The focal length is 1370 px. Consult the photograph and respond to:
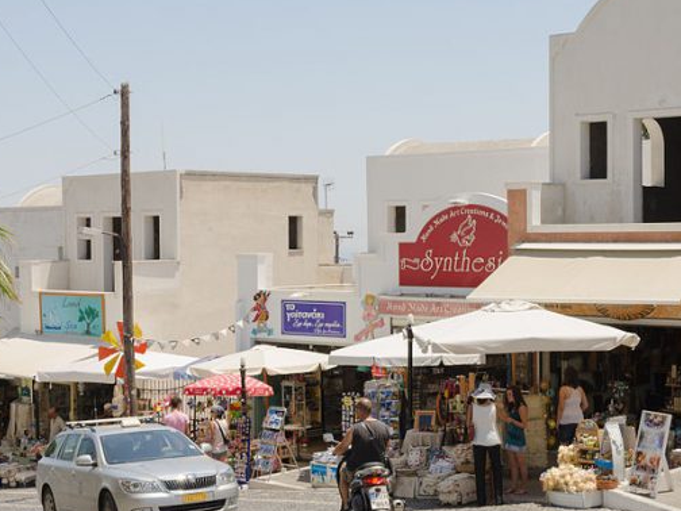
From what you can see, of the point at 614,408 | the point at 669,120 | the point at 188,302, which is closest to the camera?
the point at 614,408

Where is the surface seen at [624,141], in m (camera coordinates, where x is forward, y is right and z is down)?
(25.66, 5.37, -2.16)

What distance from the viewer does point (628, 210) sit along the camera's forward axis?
84.6 ft

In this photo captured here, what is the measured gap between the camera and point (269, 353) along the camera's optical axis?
26.5m

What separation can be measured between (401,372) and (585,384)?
3702mm

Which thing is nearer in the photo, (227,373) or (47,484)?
(47,484)

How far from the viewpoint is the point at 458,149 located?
131ft

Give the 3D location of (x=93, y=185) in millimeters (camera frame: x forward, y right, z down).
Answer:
(39782, -7125, -2012)

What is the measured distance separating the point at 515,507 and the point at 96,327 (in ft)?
68.1

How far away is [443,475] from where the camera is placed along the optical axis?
18.5 metres

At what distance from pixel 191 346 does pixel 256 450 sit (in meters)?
10.7

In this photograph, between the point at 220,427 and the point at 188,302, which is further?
the point at 188,302

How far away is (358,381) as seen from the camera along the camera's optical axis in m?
30.3

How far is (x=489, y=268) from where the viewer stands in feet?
87.0

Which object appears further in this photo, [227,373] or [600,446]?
[227,373]

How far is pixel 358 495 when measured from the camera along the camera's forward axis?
591 inches

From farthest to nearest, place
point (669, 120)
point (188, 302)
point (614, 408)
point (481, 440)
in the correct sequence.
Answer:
point (188, 302), point (669, 120), point (614, 408), point (481, 440)

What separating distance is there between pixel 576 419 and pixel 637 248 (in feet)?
15.9

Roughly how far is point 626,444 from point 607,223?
7.47 metres

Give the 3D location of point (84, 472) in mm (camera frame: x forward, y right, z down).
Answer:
(17542, -3260, 2763)

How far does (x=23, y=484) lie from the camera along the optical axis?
30.0 m

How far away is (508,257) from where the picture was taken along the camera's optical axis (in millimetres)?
25801

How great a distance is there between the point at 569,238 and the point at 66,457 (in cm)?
1060
